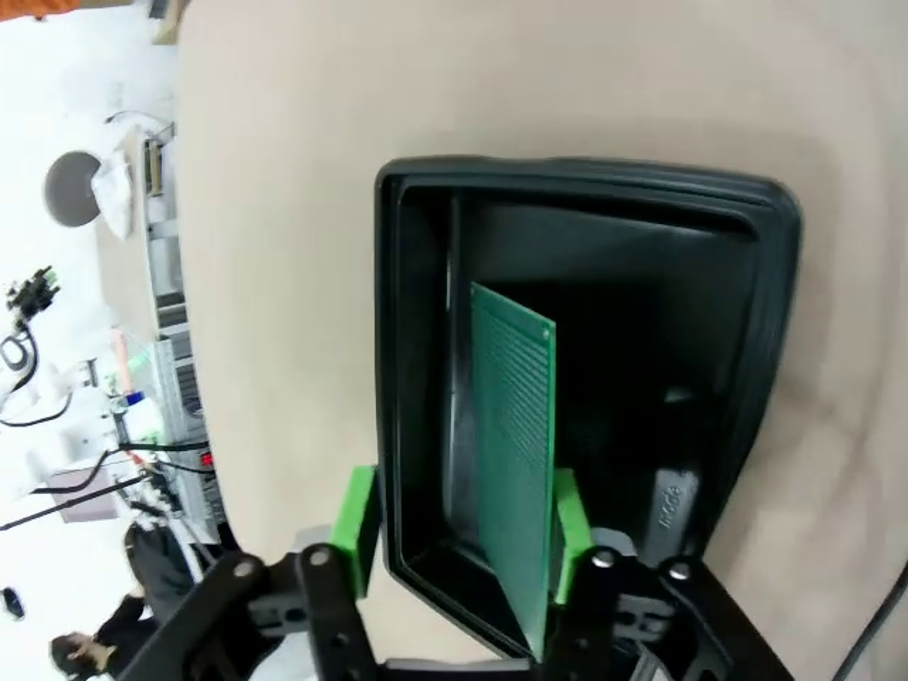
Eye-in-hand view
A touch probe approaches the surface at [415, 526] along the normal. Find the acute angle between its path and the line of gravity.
79°
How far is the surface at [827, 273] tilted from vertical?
90°
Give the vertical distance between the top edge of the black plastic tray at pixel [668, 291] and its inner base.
2.7 centimetres
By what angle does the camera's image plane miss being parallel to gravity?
44°
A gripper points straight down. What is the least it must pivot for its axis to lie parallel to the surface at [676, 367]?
88°
